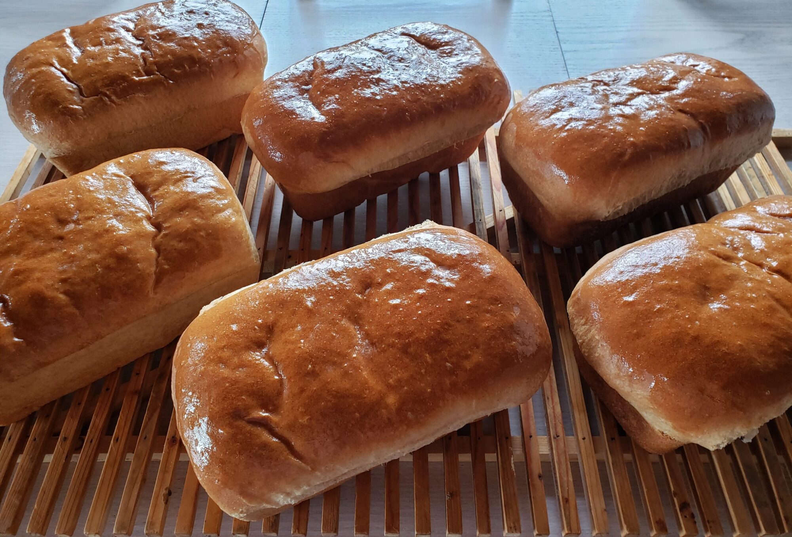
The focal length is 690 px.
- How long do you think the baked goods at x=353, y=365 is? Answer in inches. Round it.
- 8 inches.
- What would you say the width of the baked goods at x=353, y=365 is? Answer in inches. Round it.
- 4 inches.
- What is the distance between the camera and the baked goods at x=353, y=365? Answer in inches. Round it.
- 14 inches.
